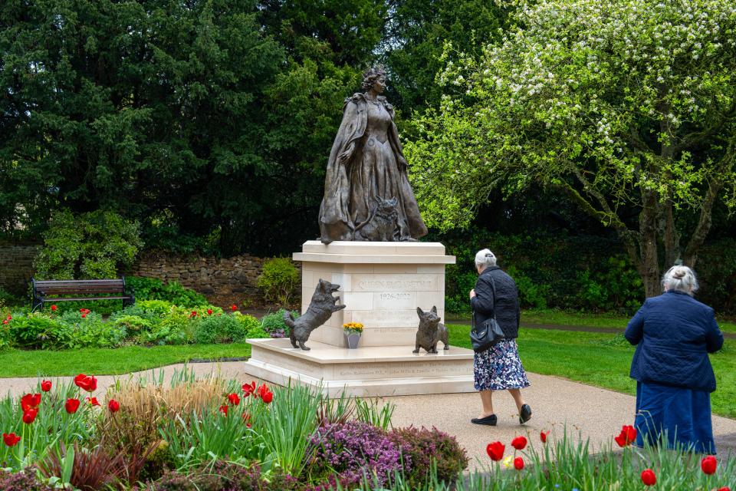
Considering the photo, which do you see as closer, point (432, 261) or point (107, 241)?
point (432, 261)

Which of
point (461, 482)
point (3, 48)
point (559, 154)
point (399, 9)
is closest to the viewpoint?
point (461, 482)

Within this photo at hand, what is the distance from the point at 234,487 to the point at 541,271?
65.9ft

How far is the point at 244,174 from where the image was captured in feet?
78.3

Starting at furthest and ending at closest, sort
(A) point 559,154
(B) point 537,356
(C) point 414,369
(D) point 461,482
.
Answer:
(A) point 559,154
(B) point 537,356
(C) point 414,369
(D) point 461,482

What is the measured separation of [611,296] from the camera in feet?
76.5

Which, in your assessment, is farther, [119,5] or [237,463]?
[119,5]

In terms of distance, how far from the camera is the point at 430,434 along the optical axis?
17.7 ft

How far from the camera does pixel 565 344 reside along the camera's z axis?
1566cm

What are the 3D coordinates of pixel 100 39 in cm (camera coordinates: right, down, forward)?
(-701, -540, 2116)

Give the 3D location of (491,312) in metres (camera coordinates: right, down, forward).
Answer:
(1.18, 0.64, 7.70)

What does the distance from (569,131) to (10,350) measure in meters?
10.4

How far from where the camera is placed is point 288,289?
2288 centimetres

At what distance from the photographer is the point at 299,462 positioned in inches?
189

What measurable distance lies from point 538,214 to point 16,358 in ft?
57.3

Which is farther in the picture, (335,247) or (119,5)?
(119,5)

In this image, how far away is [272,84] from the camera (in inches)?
918

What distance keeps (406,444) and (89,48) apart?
58.5 ft

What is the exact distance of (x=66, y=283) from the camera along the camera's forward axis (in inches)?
682

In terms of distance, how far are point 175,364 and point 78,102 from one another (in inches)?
462

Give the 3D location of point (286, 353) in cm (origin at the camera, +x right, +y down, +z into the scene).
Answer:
(-100, 133, 991)

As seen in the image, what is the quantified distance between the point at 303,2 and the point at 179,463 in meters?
21.8

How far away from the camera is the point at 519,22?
2136 cm
